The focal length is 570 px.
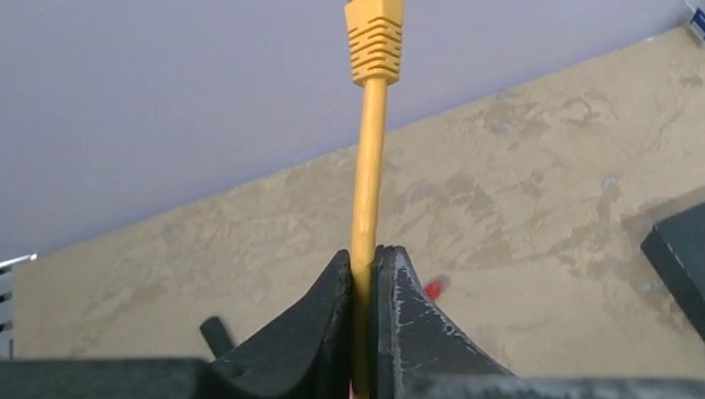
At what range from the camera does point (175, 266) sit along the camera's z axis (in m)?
0.545

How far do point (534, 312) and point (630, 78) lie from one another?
28.2 cm

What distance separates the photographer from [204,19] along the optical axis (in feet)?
1.354

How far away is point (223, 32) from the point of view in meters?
0.428

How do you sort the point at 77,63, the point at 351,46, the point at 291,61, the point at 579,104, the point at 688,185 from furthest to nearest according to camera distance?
1. the point at 579,104
2. the point at 688,185
3. the point at 291,61
4. the point at 77,63
5. the point at 351,46

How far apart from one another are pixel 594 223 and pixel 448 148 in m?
0.157

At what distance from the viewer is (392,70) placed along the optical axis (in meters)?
0.131

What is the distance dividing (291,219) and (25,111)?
0.233 meters

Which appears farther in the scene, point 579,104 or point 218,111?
point 579,104

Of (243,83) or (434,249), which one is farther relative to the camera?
(434,249)

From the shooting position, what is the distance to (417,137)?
574mm

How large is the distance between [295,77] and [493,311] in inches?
10.31

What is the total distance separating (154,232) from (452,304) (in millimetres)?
293

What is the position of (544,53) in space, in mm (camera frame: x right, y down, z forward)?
(199, -151, 560)

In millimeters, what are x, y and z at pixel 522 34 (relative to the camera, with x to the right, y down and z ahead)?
(165, -159, 527)

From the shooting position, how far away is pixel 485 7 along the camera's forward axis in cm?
48.4

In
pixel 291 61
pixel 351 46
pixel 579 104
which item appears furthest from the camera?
pixel 579 104

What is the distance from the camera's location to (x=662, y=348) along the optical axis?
1.453 feet

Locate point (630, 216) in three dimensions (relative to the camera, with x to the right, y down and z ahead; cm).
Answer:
(25.5, 1.6, 49.9)

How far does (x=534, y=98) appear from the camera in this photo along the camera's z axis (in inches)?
22.65

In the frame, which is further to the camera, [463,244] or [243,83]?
[463,244]

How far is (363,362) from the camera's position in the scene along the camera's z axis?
119mm

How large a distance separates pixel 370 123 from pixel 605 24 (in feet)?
1.711
